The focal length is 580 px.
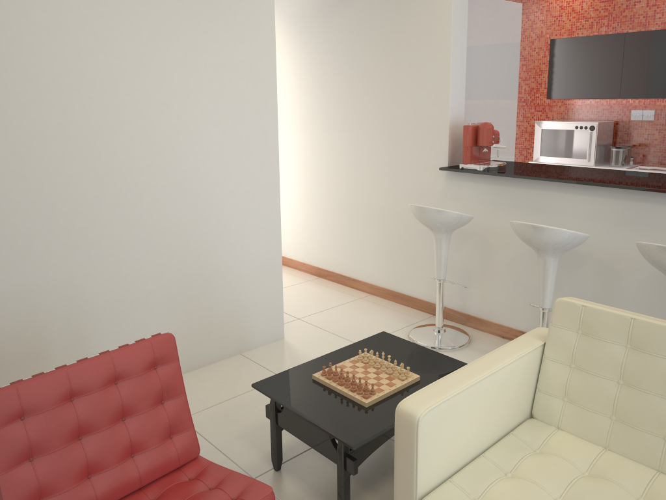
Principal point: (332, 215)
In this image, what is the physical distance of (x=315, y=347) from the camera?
406 centimetres

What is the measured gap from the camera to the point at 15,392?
73.7 inches

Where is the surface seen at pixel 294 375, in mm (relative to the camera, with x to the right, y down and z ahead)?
(-186, 766, 2771)

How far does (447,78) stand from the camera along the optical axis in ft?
13.9

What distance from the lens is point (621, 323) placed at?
2137 mm

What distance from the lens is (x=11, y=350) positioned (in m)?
2.98

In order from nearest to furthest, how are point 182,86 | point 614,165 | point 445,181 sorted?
point 182,86 < point 445,181 < point 614,165

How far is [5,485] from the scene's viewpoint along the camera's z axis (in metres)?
1.82

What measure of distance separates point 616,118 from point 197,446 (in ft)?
19.2

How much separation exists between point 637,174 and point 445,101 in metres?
1.39

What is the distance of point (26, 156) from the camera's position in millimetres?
2900

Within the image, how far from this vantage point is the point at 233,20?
3579 mm

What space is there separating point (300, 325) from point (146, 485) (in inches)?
94.0

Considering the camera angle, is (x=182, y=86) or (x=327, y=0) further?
(x=327, y=0)

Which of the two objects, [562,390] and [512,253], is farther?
[512,253]

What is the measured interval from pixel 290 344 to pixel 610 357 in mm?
2429

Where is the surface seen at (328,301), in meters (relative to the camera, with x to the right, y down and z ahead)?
(-0.04, 0.74, 5.00)

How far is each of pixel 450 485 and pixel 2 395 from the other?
150 cm

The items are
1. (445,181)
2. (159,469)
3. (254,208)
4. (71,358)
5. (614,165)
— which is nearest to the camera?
(159,469)

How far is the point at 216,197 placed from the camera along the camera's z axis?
3680mm

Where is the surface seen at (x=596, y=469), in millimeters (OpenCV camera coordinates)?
(925, 889, 2020)

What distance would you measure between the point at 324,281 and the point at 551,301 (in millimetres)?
2483
